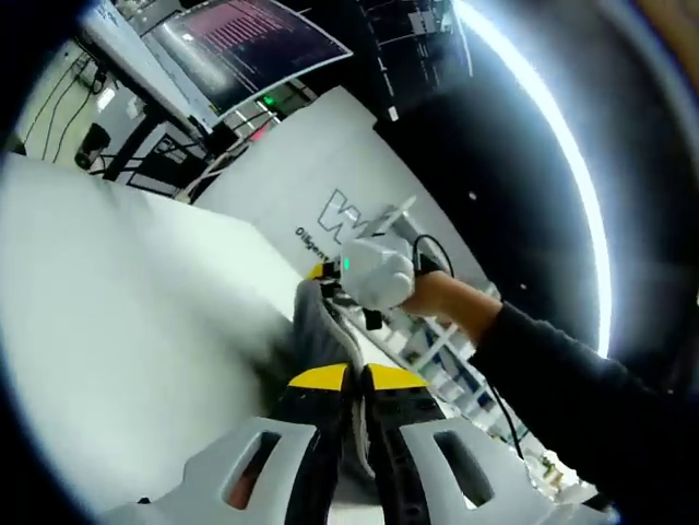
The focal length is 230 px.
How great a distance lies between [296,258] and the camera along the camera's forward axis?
106.39 inches

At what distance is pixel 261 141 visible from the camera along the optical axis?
223.8cm

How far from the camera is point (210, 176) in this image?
2.118 m

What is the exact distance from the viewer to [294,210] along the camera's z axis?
8.593 feet

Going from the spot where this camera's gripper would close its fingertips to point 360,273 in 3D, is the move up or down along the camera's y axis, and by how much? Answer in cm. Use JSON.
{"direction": "up", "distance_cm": 3.9}

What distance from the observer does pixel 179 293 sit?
0.584ft

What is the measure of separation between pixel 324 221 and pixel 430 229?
1472 mm

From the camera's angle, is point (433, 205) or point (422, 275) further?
point (433, 205)

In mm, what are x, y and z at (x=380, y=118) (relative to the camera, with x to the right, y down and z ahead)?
(349, -1868, 2600)

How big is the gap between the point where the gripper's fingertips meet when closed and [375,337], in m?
2.549

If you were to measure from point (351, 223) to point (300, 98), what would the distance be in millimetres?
2158

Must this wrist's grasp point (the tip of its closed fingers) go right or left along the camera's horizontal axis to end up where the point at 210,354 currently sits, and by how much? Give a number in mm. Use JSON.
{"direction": "left", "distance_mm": 118}

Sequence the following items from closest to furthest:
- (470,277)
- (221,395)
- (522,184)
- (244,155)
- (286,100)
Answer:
1. (221,395)
2. (522,184)
3. (244,155)
4. (286,100)
5. (470,277)

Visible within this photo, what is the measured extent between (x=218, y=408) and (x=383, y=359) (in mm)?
1029

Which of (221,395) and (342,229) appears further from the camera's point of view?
(342,229)

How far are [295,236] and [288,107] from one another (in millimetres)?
2033

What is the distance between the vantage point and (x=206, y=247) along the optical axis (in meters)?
0.331

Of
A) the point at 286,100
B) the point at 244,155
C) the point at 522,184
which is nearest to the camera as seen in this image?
the point at 522,184

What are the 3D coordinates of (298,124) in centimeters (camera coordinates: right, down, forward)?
(-64.7, -161.9, 232.8)

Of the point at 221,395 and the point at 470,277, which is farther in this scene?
the point at 470,277

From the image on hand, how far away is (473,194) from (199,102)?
2.949 m

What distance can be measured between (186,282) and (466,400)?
4060 millimetres

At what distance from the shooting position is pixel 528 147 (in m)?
1.510

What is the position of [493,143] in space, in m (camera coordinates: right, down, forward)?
(1.408, -1.195, 1.812)

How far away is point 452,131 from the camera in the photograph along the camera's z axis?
2074 mm

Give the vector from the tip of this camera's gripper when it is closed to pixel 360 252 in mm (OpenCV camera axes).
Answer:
(9, -60, 102)

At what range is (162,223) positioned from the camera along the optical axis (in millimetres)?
229
